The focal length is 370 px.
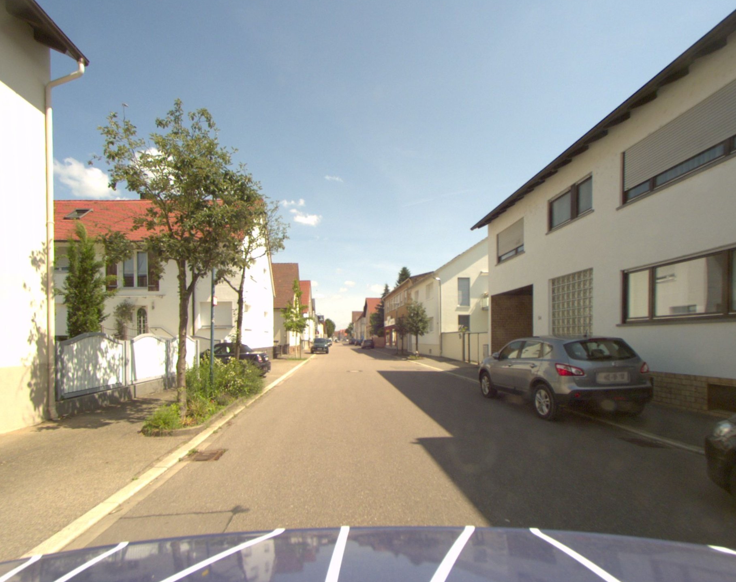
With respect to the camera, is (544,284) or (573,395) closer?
(573,395)

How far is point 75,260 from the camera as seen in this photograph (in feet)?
28.3

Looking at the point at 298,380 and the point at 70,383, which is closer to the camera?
the point at 70,383

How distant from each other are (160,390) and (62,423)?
3.55 m

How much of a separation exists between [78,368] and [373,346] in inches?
1958

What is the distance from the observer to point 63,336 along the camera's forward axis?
8189 millimetres

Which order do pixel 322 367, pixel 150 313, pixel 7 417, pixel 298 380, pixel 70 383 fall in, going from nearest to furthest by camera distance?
pixel 7 417
pixel 70 383
pixel 298 380
pixel 150 313
pixel 322 367

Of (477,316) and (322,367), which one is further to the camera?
(477,316)

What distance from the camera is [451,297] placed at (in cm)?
2833

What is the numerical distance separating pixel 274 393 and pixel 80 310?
5563 millimetres

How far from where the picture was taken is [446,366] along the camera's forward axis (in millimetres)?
19686

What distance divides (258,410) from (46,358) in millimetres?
4207

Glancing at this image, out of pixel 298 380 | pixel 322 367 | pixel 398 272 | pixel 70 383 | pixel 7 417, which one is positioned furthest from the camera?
pixel 398 272

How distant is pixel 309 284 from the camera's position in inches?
2063

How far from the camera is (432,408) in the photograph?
8.34 metres

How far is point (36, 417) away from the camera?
5741mm

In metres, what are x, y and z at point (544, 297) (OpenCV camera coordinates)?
(5.69, 0.28, 12.44)

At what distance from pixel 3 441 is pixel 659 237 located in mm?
12486

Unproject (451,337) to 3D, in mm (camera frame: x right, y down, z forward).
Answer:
(5547, 3212, 25005)

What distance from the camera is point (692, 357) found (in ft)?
23.8

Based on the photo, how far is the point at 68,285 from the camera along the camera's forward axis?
8.25 metres

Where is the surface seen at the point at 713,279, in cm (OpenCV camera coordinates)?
(833, -19, 959)

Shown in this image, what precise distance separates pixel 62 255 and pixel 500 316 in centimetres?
1534
